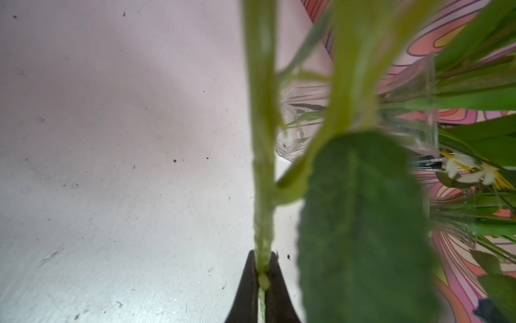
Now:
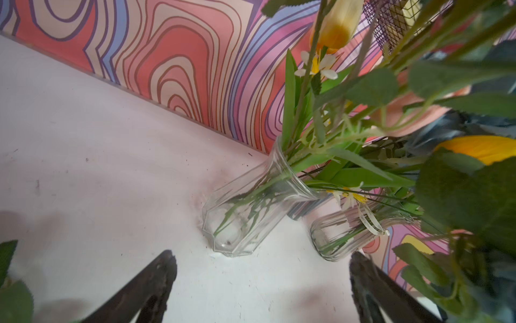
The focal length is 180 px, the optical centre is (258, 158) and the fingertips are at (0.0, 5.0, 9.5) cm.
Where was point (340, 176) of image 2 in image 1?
[489, 143]
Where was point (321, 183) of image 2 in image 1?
[451, 139]
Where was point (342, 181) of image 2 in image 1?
[485, 151]
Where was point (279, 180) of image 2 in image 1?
[400, 108]
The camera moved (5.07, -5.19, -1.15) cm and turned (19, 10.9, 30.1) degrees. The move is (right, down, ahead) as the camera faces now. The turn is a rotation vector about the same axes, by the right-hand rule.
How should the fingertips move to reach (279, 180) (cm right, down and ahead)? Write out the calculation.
Match in image 1: (400, 108)
Lens distortion: small, but non-square pixels can throw off triangulation
Depth by eye ≈ 21.4 cm
Right of the camera ≈ 2.5 cm
Down from the camera ≈ 2.4 cm
Offset = (right, down, depth) - fingertips = (2.5, 2.4, 21.4) - (0.0, 5.0, 9.5) = (2.5, -2.6, 11.9) cm
Between the fingers? no
